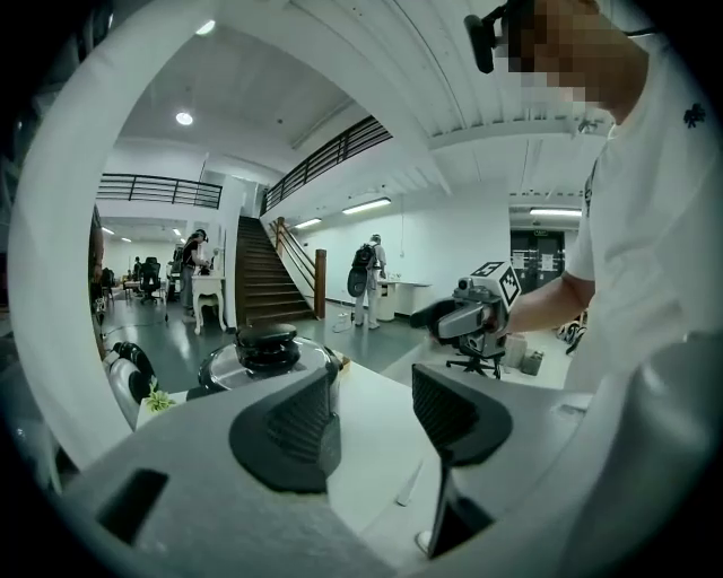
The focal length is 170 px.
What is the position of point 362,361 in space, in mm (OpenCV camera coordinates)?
(-44, 775, 1662)

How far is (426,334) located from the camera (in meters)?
2.466

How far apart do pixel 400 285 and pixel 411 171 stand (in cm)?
206.0

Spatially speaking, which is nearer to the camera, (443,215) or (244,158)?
(443,215)

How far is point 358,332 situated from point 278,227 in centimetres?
373.5

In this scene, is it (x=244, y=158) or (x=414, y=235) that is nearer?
(x=414, y=235)

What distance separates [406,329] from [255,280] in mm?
3021

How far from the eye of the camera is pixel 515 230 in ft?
11.374

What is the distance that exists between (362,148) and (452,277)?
2689mm

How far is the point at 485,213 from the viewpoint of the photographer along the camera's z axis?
2.375 meters

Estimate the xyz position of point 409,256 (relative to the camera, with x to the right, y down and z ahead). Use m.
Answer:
(0.852, -0.588, 3.282)

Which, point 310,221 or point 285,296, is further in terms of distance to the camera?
point 310,221

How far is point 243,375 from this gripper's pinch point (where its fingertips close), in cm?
21.7

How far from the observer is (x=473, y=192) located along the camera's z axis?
244.7 cm

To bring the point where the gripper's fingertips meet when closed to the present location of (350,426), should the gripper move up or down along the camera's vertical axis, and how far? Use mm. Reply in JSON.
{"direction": "down", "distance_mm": 319}

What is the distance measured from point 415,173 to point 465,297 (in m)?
2.977

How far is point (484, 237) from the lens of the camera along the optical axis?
242.0cm

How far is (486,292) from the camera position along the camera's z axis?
24.7 cm

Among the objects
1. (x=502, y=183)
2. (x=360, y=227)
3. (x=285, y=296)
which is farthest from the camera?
(x=360, y=227)

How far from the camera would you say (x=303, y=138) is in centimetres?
383.5

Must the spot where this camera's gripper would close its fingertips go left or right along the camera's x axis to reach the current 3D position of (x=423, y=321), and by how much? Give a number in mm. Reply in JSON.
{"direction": "right", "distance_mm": 90}

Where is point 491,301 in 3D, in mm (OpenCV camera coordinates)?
(193, 24, 228)

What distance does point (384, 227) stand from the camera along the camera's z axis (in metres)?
3.604

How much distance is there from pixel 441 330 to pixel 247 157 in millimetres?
7093

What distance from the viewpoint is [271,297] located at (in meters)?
2.959

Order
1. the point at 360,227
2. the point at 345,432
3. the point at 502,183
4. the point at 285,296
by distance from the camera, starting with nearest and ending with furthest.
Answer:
the point at 345,432 < the point at 502,183 < the point at 285,296 < the point at 360,227

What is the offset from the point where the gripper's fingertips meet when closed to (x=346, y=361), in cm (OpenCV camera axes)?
(-9.1, 25.9, 55.8)
